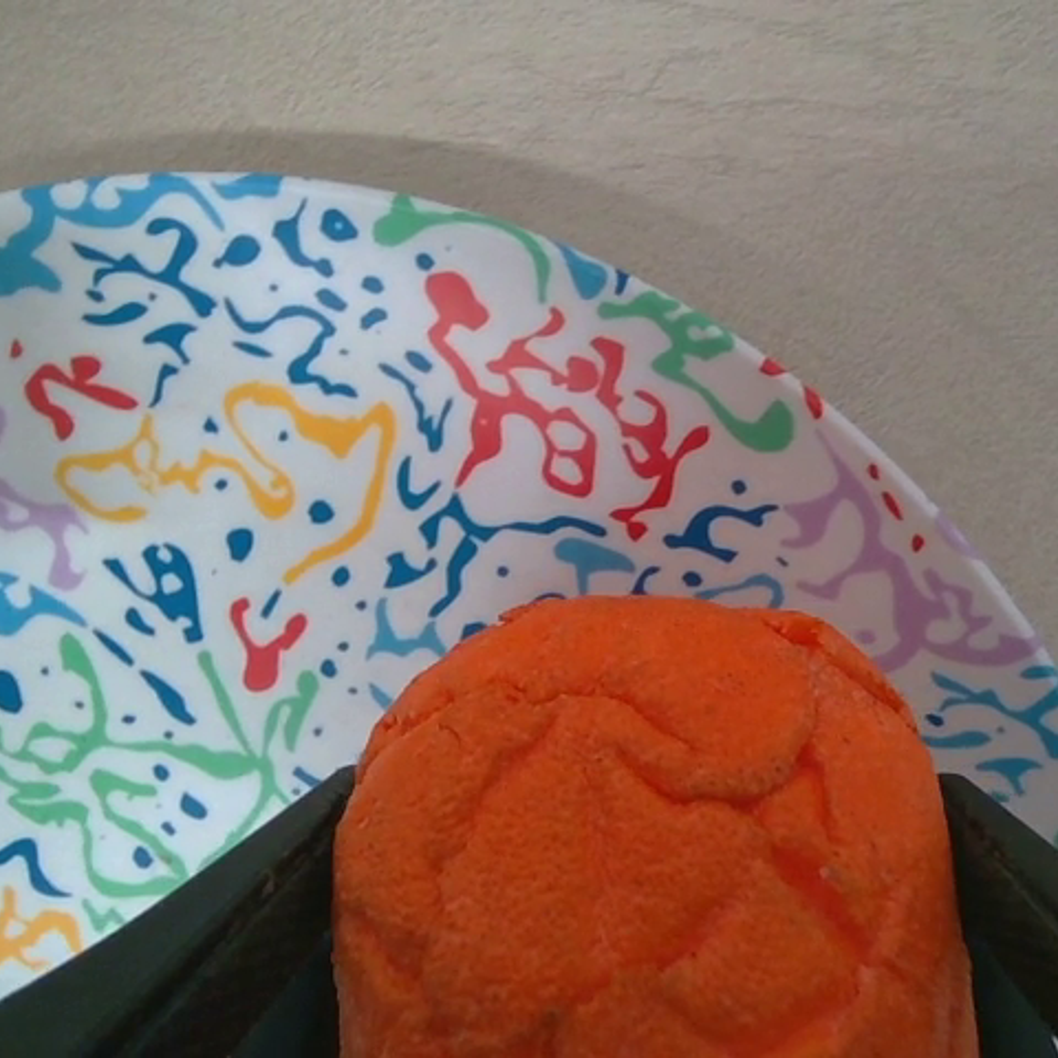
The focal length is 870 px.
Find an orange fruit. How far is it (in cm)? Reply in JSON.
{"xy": [644, 827], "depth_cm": 7.0}
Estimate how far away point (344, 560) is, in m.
0.117
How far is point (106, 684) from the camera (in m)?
0.121
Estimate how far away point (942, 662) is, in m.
0.107
